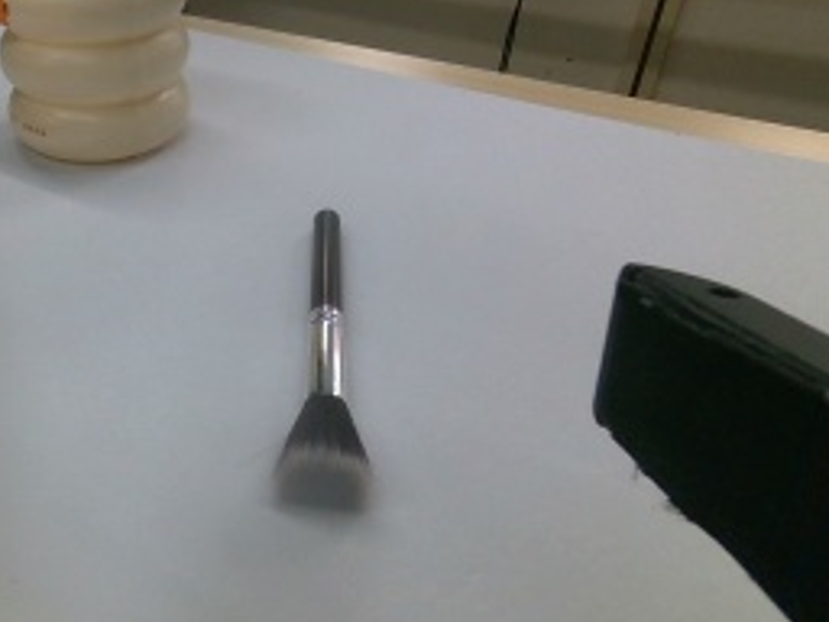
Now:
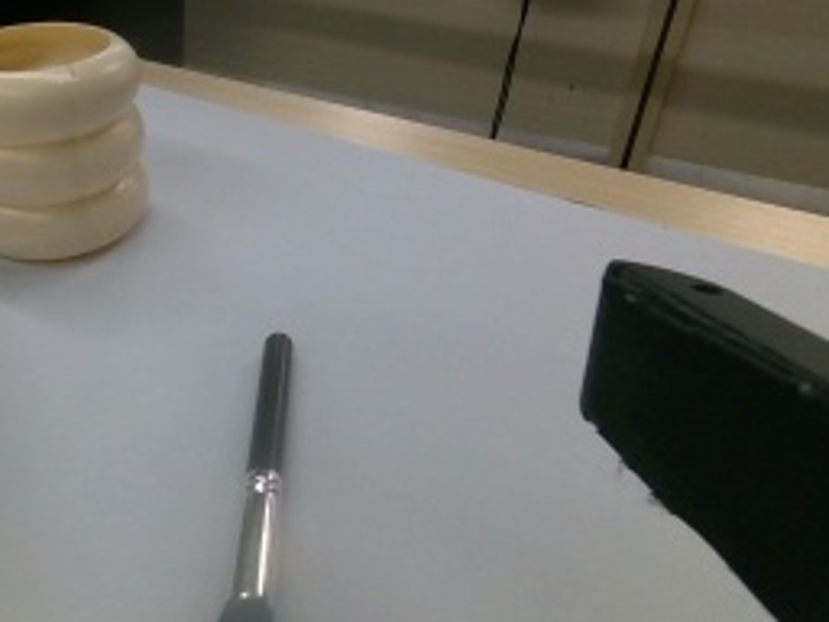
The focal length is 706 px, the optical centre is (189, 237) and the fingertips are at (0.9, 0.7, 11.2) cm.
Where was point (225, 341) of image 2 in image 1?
[274, 222]
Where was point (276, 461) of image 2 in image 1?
[337, 304]
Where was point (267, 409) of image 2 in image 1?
[324, 262]
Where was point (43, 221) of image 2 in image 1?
[95, 122]
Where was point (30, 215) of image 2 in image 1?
[83, 116]
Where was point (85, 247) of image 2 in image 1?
[134, 149]
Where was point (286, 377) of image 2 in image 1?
[337, 242]
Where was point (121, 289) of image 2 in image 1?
[168, 186]
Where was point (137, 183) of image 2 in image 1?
[180, 95]
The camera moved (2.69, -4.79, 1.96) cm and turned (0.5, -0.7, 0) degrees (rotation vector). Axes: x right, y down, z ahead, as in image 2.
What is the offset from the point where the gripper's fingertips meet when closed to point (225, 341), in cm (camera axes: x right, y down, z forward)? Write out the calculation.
Same point in image 1: (274, 222)
Lens distortion: small
Without the rotation = (274, 222) rotated by (-0.5, 0.7, 0) degrees = (283, 228)
Disparity in y = 228 − 341 = -113 px
Pixels from centre = 228 − 237 = -9 px
Depth = (focal length × move down − pixels from centre × move ahead) / disparity = (706 × (-4.79) − (-9) × 1.96) / (-113) = (-3381.74 − (-17.64)) / (-113) = -3364.1 / (-113) = 29.8 cm
Right of the camera = (x − centre x) × depth / focal length = (225 − 189) × 29.8 / 706 = 1.5 cm
Down from the camera = (y − centre y) × depth / focal length = (341 − 237) × 29.8 / 706 = 4.4 cm
From the fingertips = (right, down, depth) − fingertips = (1.5, 4.4, 29.8) − (0.9, 0.7, 11.2) = (0.6, 3.7, 18.6) cm
If I closed now, would that point be between the fingertips? no
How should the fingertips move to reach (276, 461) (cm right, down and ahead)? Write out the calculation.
Same point in image 1: (337, 304)
Lens distortion: small
Without the rotation = (337, 304) rotated by (-0.5, 0.7, 0) degrees = (346, 310)
Disparity in y = 310 − 461 = -151 px
Pixels from centre = 310 − 237 = 73 px
Depth = (focal length × move down − pixels from centre × move ahead) / disparity = (706 × (-4.79) − 73 × 1.96) / (-151) = (-3381.74 − 143.08) / (-151) = -3524.82 / (-151) = 23.3 cm
Right of the camera = (x − centre x) × depth / focal length = (276 − 189) × 23.3 / 706 = 2.9 cm
Down from the camera = (y − centre y) × depth / focal length = (461 − 237) × 23.3 / 706 = 7.4 cm
From the fingertips = (right, down, depth) − fingertips = (2.9, 7.4, 23.3) − (0.9, 0.7, 11.2) = (2.0, 6.7, 12.1) cm
If I closed now, would that point be between the fingertips? no
